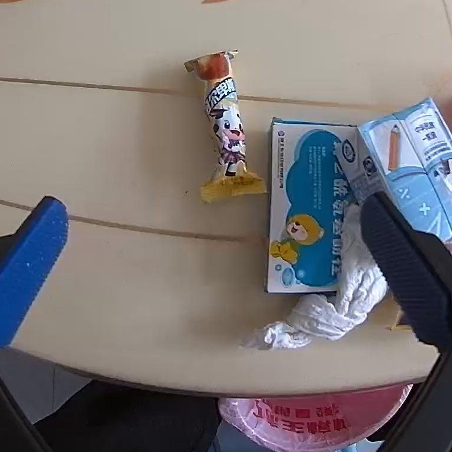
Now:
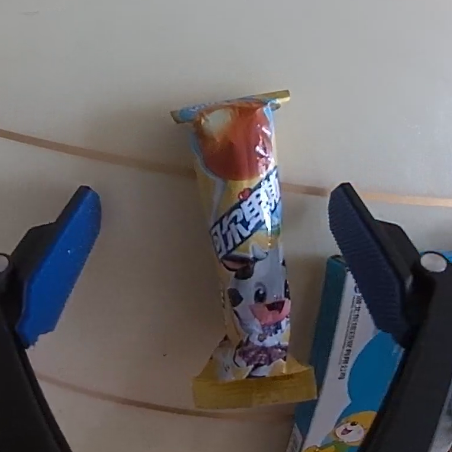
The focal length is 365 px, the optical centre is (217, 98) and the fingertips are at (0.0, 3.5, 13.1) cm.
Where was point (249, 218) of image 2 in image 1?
[219, 93]
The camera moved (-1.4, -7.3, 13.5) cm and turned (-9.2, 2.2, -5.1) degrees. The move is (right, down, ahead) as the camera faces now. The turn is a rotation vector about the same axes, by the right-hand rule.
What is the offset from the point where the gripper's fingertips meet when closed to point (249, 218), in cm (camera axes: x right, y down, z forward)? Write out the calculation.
In image 1: (219, 93)
Lens distortion: small
Corrected for the turn = (219, 93) rotated by (9.2, -2.2, 5.1) degrees = (208, 33)
Disparity in y = 33 - 218 = -185 px
Pixels from centre = 33 - 98 = -65 px
Depth = (focal length · move down - pixels from centre · move ahead) / disparity = (365 · (-7.3) - (-65) · 13.5) / (-185) = (-2664.5 - (-877.5)) / (-185) = -1787 / (-185) = 9.7 cm
Right of the camera = (x - centre x) · depth / focal length = (249 - 217) · 9.7 / 365 = 0.9 cm
Down from the camera = (y - centre y) · depth / focal length = (218 - 98) · 9.7 / 365 = 3.2 cm
From the fingertips = (right, down, depth) - fingertips = (0.9, 3.2, 9.7) - (0.0, 3.5, 13.1) = (0.9, -0.3, -3.4) cm
Between the fingers? maybe
